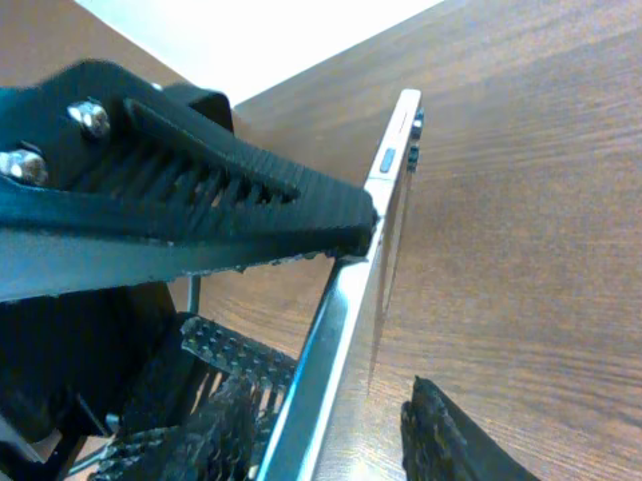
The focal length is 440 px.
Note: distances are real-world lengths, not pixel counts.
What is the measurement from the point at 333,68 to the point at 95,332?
0.600 meters

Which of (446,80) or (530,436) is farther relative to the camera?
(446,80)

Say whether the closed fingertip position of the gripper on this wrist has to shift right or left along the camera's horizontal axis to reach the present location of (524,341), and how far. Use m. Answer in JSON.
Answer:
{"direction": "right", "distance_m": 0.124}

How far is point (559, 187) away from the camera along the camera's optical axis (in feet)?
0.964

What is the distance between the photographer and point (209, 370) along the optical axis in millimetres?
155

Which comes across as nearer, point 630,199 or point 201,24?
point 630,199

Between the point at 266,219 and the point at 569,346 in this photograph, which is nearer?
the point at 266,219

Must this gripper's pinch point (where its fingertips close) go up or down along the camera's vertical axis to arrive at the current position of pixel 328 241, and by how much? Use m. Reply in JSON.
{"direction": "up", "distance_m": 0.035}

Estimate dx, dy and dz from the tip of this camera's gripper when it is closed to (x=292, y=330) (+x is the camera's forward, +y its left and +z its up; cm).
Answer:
(34.7, 3.1, -5.7)

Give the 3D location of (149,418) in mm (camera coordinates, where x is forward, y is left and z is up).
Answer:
(137, 54, -56)

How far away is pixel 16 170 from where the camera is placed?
72 millimetres

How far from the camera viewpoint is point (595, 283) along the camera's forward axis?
9.81 inches

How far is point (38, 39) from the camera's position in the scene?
28.83 inches

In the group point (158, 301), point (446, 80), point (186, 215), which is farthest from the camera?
point (446, 80)

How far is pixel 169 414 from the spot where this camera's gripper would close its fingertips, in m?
0.070

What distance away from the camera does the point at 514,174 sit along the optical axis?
328 mm

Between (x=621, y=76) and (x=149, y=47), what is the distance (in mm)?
793

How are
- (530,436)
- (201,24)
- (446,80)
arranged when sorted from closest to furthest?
(530,436) < (446,80) < (201,24)

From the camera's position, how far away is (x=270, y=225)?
78mm

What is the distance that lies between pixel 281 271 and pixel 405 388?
0.761 feet

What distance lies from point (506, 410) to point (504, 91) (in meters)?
0.266

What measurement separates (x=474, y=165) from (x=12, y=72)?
74.8cm

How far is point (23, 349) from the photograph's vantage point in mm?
100

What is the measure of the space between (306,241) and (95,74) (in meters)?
0.060

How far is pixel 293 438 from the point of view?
0.207ft

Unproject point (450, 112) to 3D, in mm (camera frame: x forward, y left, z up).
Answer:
(413, -125, 123)

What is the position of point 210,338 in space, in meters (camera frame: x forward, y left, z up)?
(0.158, 0.040, -0.036)
